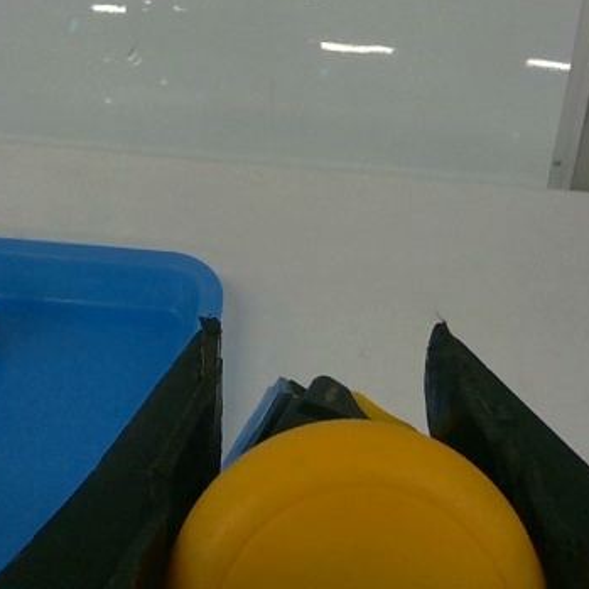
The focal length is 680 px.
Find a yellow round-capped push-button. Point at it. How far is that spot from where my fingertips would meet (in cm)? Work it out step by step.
Where the fingertips would meet: pixel (323, 358), depth ≈ 10.1 cm
Yellow round-capped push-button: pixel (338, 503), depth ≈ 6.5 cm
Forward = object depth - fingertip depth = 6.5 - 10.1 = -3.6 cm
Right of the fingertips ≈ -0.2 cm
Down from the fingertips ≈ 0.6 cm
Distance = sqrt(forward^2 + right^2 + down^2) = sqrt((-3.6)^2 + (-0.2)^2 + 0.6^2) = 3.7 cm
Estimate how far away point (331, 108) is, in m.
0.560
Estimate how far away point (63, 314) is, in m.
0.414
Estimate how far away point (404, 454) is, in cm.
6.8
